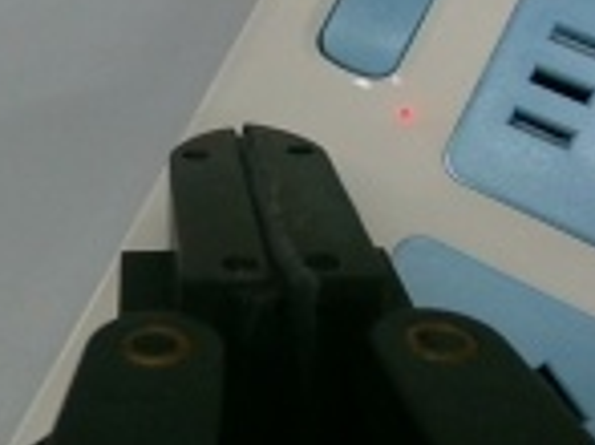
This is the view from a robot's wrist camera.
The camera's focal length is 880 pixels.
Question: Which is nearest the camera out of the surface at (354, 240) and the power strip @ (568, 123)?
Answer: surface at (354, 240)

Question: i need the depth for the small red light @ (406, 115)
I need it in millimetres. Leave out the unit.
Answer: 114

Question: Depth reading at the surface at (422, 256)? I need it in millimetres. Leave out the unit.
Answer: 110

Question: what is distance of the blue switch @ (378, 6) to the camera
I need it in millimetres. Leave out the unit.
Answer: 118

Question: Estimate how far the power strip @ (568, 123) lies from the surface at (390, 220) in the physical scene. I need it in millimetres. Leave out the unit.
Answer: 25

